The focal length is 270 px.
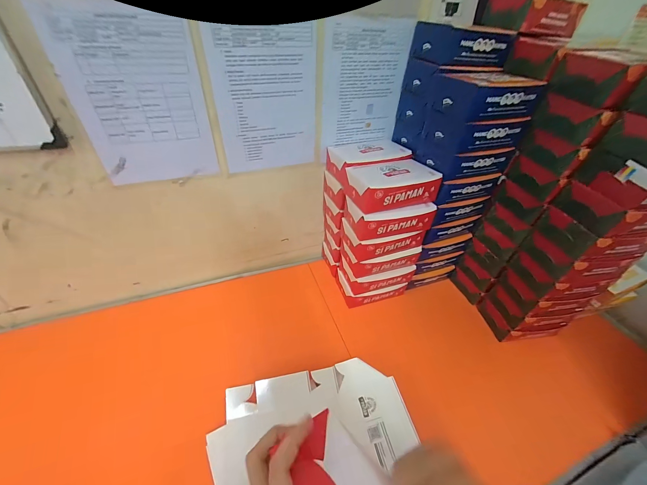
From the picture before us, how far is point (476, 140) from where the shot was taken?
20.79 inches

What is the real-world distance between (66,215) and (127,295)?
26.2cm

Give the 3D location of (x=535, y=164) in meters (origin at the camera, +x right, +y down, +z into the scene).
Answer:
(0.435, -0.160, 0.558)

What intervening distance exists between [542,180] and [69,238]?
1.019 metres

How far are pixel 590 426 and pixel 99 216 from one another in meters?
1.181

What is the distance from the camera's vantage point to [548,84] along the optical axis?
1.645 ft

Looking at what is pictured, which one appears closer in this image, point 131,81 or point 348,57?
point 131,81

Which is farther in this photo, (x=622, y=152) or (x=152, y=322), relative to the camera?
(x=152, y=322)

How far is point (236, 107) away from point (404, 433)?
2.325 feet

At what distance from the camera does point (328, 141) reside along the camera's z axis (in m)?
0.670

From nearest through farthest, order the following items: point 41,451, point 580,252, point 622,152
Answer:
point 622,152
point 580,252
point 41,451

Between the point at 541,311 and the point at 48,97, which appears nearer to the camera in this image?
the point at 48,97

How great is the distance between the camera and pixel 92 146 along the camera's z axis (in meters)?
0.503

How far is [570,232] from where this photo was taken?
20.38 inches

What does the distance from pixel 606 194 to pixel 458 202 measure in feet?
0.784

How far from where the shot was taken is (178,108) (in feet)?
1.710

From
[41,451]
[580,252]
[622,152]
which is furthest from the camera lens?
[41,451]

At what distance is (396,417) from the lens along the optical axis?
0.527 m

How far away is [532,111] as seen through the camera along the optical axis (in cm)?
53.6

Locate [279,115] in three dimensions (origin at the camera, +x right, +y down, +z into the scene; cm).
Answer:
(-9.7, -27.7, 59.6)

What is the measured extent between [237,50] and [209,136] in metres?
0.168

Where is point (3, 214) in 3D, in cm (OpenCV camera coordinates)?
(-61.8, -5.3, 52.6)

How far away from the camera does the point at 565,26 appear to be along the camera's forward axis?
1.855 feet
